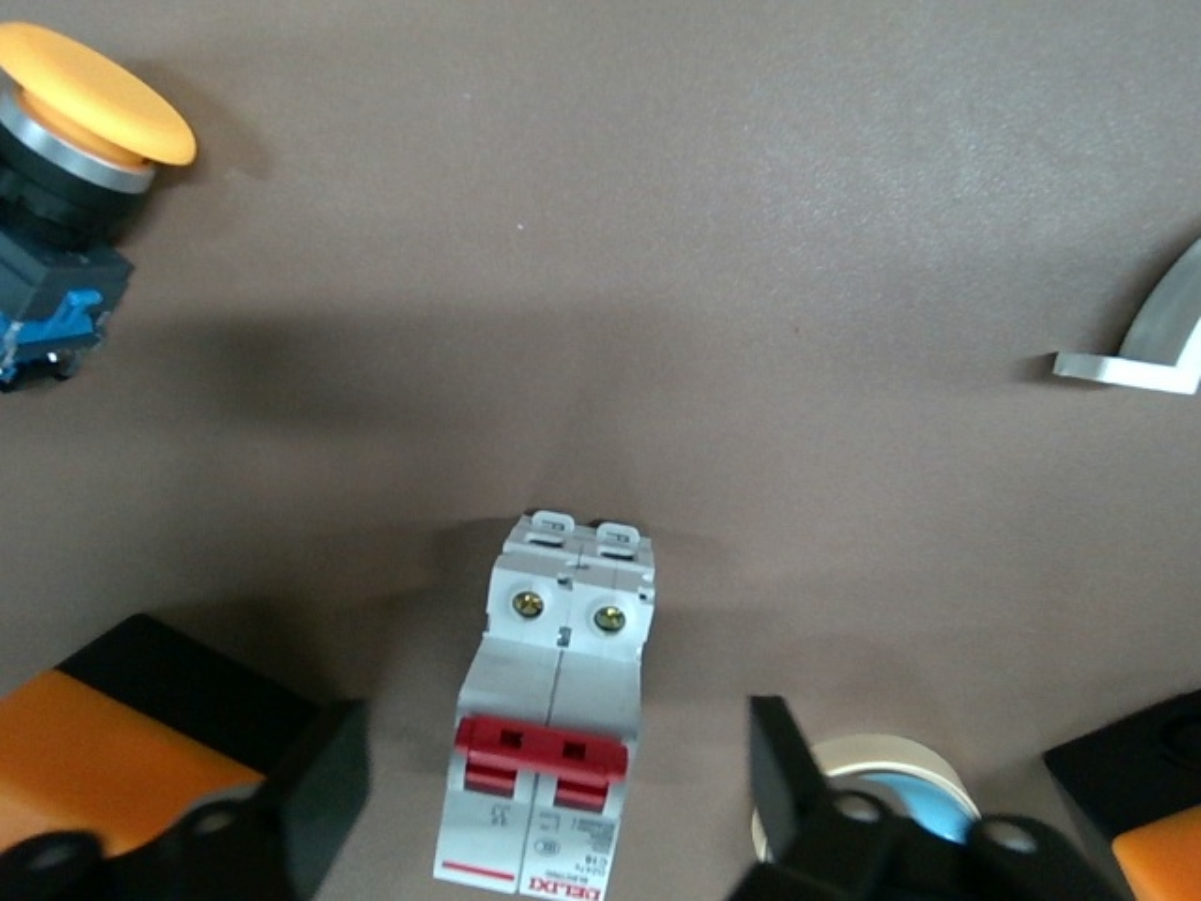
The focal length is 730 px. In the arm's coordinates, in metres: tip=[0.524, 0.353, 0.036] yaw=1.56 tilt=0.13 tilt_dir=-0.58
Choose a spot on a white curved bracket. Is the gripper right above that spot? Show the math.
White curved bracket: at (1156, 357)
Going straight down, the gripper lands at: (557, 717)
Gap right in the picture ≈ 0.136 m
Gap up in the picture ≈ 0.078 m
Picture right, in the arm's axes = (cos(yaw), sin(yaw)) = (cos(1.56), sin(1.56)) = (0.011, 1.000)
Picture up, in the arm's axes = (-sin(yaw), cos(yaw)) = (-1.000, 0.011)
Move = gap right × picture right + gap up × picture up = 0.136 × (0.011, 1.000) + 0.078 × (-1.000, 0.011) = (-0.077, 0.137) m
Target = tip + move = (0.524, 0.353) + (-0.077, 0.137) = (0.447, 0.490) m
Distance to move = √((-0.077)² + 0.137²) = 0.157 m
Lined up (within 0.02 m)? 0.157 ≥ 0.02, so no
